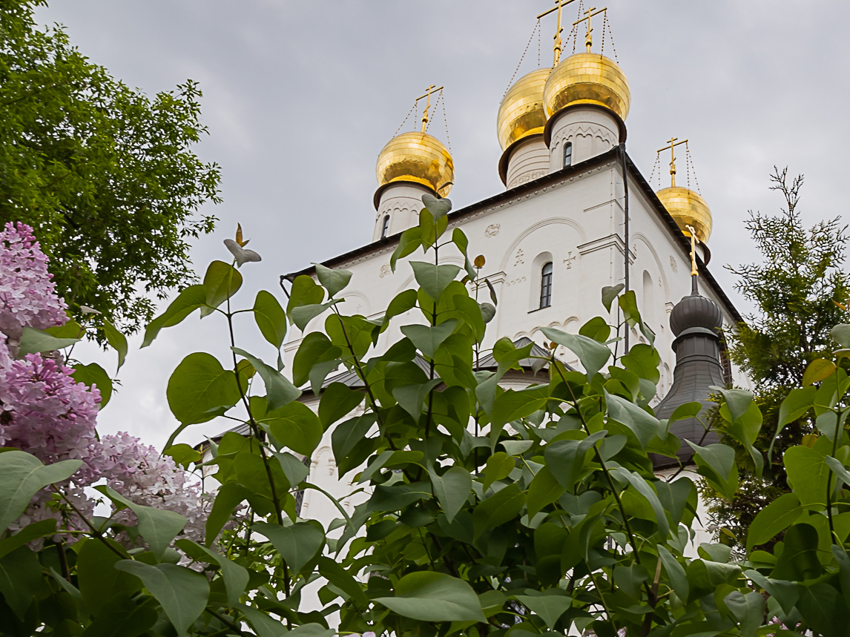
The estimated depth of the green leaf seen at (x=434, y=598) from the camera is 0.705 meters.
